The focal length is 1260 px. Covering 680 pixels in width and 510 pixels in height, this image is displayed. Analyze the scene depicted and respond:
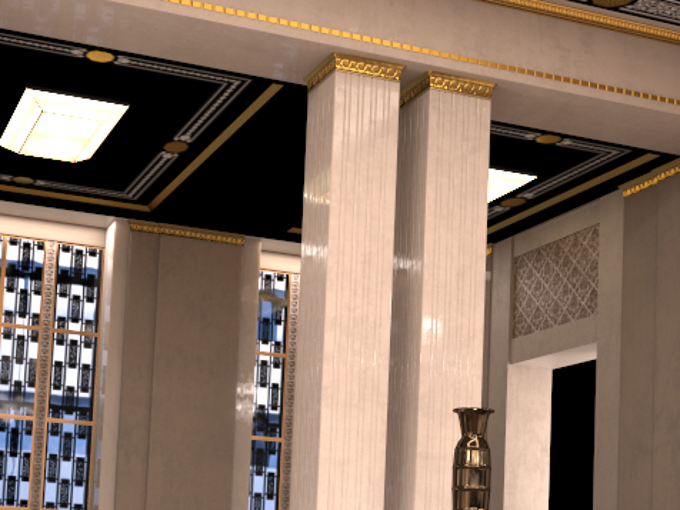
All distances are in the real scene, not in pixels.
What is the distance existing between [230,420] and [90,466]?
7.19 feet

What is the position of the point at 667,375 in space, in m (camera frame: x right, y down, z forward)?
(3.83, 1.42, 15.08)

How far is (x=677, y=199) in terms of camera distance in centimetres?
1549

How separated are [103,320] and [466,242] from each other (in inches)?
293

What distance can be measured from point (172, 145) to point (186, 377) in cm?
403

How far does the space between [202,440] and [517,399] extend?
4.64 meters

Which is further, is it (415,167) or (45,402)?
(45,402)

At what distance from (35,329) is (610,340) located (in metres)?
8.16

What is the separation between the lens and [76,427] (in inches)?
719

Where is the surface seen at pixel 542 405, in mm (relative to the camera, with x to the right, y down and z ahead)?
(2946, 2194, 18562)

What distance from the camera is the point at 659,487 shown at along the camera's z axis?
14851mm

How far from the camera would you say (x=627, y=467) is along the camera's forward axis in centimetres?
1549

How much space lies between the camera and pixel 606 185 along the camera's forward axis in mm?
16691

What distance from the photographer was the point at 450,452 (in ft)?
40.7

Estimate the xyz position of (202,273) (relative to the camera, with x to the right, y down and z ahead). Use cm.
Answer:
(-206, 27, 1892)

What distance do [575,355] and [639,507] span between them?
9.67 feet

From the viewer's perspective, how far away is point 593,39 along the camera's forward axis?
1392 centimetres

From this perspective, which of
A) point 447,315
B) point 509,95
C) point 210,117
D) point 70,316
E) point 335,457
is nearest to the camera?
point 335,457

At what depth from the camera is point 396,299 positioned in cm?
1319

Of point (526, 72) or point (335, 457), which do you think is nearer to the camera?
point (335, 457)

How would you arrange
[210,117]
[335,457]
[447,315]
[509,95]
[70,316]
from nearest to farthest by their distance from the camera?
1. [335,457]
2. [447,315]
3. [509,95]
4. [210,117]
5. [70,316]

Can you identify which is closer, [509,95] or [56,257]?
[509,95]

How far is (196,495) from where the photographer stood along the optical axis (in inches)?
713
